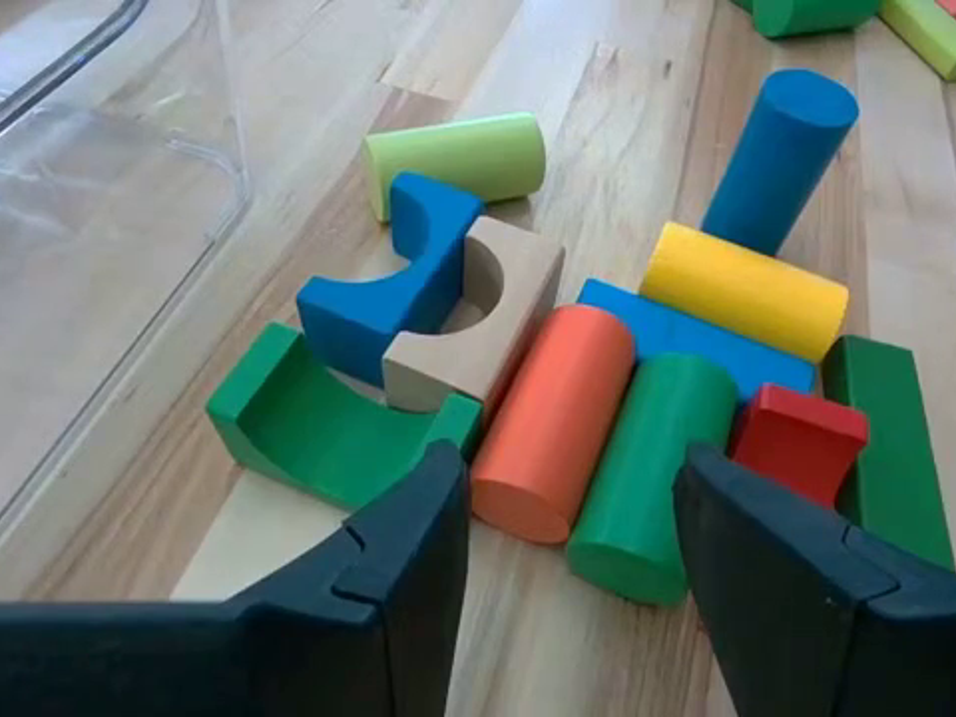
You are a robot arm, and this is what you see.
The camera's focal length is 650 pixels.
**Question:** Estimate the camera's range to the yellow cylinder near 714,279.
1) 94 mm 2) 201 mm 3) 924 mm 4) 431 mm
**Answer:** 2

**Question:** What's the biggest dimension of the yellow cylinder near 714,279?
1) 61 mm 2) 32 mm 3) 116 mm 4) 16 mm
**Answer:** 1

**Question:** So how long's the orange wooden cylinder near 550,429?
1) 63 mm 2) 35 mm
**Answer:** 1

